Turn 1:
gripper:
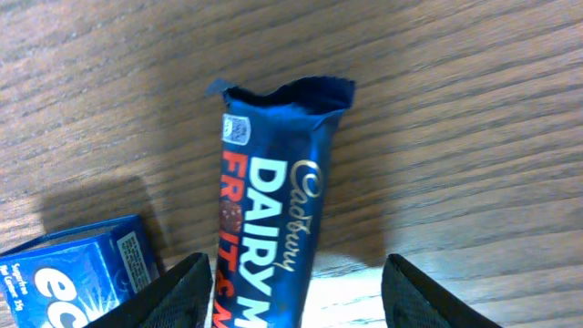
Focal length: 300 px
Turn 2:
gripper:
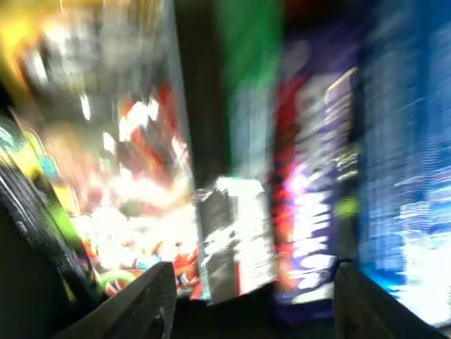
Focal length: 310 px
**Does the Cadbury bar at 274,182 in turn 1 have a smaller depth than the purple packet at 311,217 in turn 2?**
yes

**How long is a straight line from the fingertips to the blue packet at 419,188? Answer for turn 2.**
about 7.2 centimetres

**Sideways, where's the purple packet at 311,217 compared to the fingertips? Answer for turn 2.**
2.5 centimetres to the right

